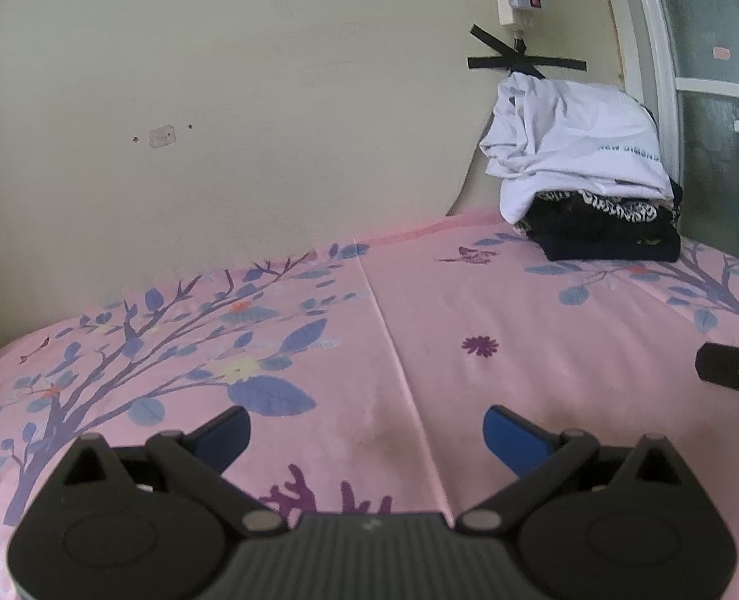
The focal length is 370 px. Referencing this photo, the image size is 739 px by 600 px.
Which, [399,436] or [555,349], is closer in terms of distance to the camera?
[399,436]

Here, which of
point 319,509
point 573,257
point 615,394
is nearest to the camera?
point 319,509

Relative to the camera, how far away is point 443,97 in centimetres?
43.0

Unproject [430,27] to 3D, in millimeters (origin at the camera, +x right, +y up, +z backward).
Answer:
(78, 356, -388)

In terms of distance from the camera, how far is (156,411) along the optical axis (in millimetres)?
221

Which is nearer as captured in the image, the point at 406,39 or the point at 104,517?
the point at 104,517

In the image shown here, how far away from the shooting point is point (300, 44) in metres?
0.369

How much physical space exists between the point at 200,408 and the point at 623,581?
0.793 ft

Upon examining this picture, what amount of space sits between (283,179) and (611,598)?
18.32 inches

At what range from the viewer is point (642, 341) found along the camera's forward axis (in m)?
0.207

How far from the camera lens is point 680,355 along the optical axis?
0.186 metres

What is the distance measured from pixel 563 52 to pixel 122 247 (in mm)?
694

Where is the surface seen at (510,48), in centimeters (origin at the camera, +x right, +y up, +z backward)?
(19.4, 35.4, -41.0)

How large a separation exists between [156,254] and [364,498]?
16.57 inches

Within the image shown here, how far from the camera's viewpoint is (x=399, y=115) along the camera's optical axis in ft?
1.413

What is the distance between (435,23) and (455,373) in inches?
17.39

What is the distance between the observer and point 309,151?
16.81 inches

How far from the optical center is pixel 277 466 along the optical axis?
172 millimetres

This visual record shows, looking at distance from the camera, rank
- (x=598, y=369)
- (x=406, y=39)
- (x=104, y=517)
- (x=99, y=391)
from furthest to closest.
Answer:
(x=406, y=39) → (x=99, y=391) → (x=598, y=369) → (x=104, y=517)

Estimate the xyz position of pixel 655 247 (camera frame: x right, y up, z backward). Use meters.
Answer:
(0.313, 0.064, -0.321)

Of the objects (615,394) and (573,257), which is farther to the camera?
(573,257)

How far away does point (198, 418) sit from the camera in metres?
0.212

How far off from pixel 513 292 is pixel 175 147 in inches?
16.03
